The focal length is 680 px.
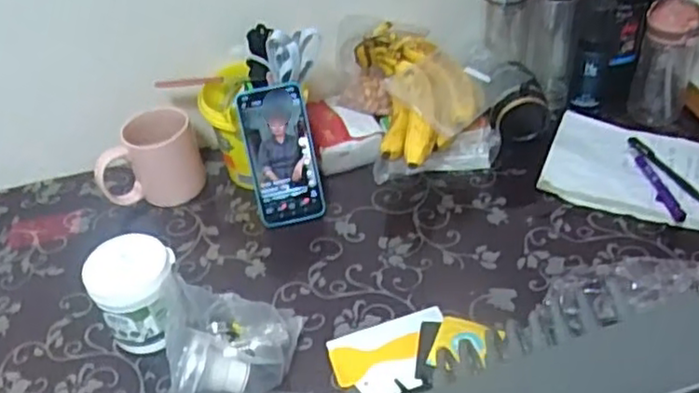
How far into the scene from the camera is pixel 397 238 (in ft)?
2.657

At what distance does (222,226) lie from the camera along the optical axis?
0.856 m

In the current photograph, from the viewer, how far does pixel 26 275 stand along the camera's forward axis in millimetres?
820

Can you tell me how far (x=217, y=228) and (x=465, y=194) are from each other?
0.315 meters

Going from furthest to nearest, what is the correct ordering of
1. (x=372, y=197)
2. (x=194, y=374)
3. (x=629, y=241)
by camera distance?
(x=372, y=197), (x=629, y=241), (x=194, y=374)

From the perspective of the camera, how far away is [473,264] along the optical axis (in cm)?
76.8

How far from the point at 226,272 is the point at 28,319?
22.7 cm

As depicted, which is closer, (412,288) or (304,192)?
(412,288)

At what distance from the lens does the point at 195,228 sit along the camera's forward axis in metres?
0.854

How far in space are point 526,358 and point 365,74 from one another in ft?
2.223

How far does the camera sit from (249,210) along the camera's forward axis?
870mm

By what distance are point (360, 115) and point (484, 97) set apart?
0.167 meters

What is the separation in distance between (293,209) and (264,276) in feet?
0.318

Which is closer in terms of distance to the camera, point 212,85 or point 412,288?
point 412,288

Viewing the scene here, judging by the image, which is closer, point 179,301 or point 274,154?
point 179,301

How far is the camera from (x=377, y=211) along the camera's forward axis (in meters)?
0.847

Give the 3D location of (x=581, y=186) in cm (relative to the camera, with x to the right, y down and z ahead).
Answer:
(27.9, -1.2, 81.9)

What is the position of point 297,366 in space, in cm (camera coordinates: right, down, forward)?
(-5.3, 17.4, 69.5)

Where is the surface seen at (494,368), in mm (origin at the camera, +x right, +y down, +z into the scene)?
(62, 73, 290)

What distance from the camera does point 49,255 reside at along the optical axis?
84.5cm

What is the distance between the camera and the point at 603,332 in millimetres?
271

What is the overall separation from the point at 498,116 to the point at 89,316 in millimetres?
542

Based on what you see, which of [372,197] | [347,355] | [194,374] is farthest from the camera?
[372,197]
